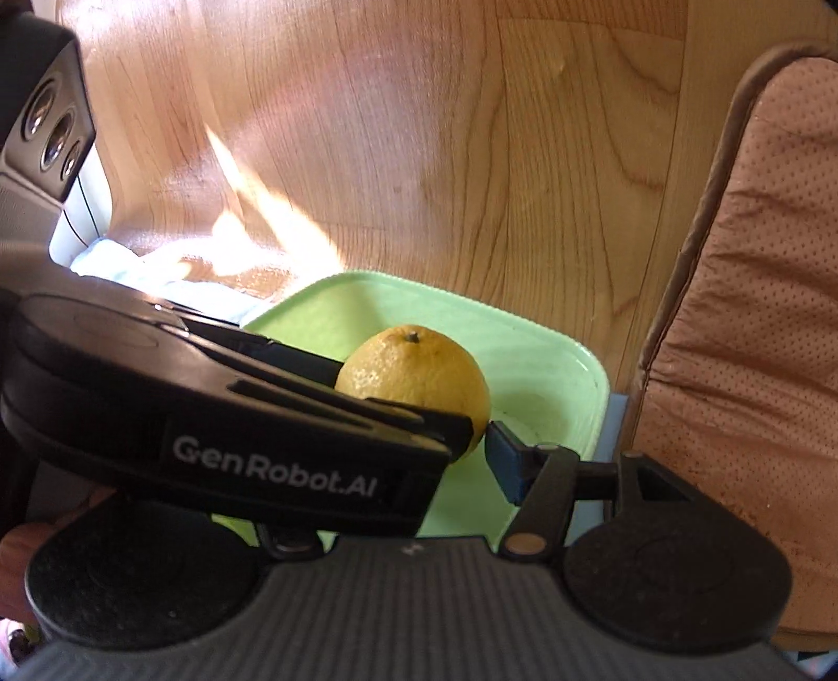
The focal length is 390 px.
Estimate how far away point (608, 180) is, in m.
0.174
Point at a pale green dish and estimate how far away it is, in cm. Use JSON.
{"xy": [548, 386], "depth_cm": 17.2}
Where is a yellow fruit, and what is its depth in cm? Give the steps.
Location: (411, 365)
Opposite edges: (359, 347), (490, 410)
Apparent size = √((490 - 359)² + (410 - 347)²) = 145 px
Physical size ≈ 5.3 cm
Depth = focal length · physical size / apparent size = 390 · 5.3 / 145 = 14.3 cm
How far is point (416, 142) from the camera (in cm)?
20.9
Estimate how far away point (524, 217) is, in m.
0.214
